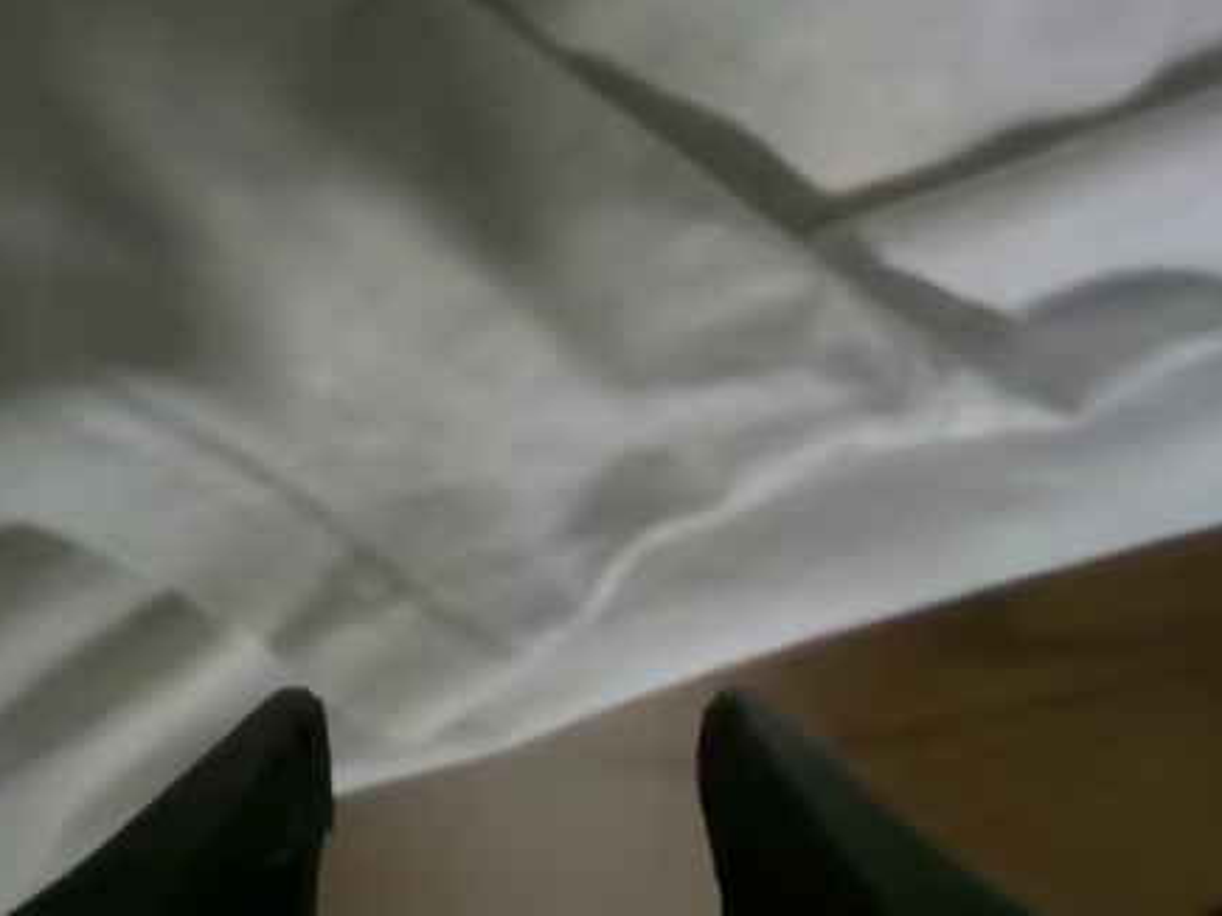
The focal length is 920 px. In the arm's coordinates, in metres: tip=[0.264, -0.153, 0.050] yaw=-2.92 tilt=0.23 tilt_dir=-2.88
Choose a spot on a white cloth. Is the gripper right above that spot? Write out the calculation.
White cloth: pixel (245, 335)
Spot straight below the gripper: (427, 459)
Offset right in the picture ≈ -0.027 m
Offset up in the picture ≈ 0.023 m
Picture right, in the arm's axes = (cos(yaw), sin(yaw)) = (cos(-2.92), sin(-2.92)) = (-0.976, -0.220)
Picture up, in the arm's axes = (-sin(yaw), cos(yaw)) = (0.220, -0.976)
Move = offset right * picture right + offset up * picture up = -0.027 * (-0.976, -0.220) + 0.023 * (0.220, -0.976) = (0.031, -0.017) m
Target = tip + move = (0.264, -0.153) + (0.031, -0.017) = (0.295, -0.170) m
Length of the move = sqrt(0.031^2 + (-0.017)^2) = 0.035 m
Lined up (within 0.02 m)? 0.035 >= 0.02, so no
